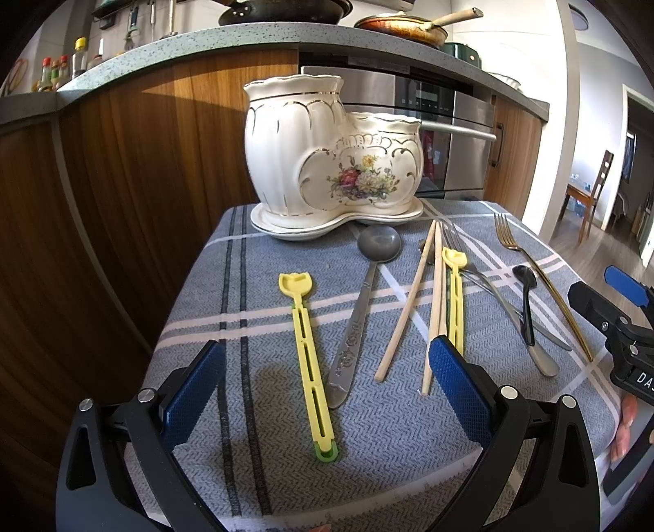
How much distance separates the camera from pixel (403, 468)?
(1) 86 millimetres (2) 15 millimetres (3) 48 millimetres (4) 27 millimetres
(1) 86 millimetres

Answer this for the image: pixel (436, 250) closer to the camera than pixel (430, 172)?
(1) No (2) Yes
(2) Yes

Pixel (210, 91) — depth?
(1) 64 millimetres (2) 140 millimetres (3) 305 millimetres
(3) 305 millimetres

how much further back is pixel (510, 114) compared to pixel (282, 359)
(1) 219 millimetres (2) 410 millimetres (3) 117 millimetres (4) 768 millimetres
(2) 410 millimetres

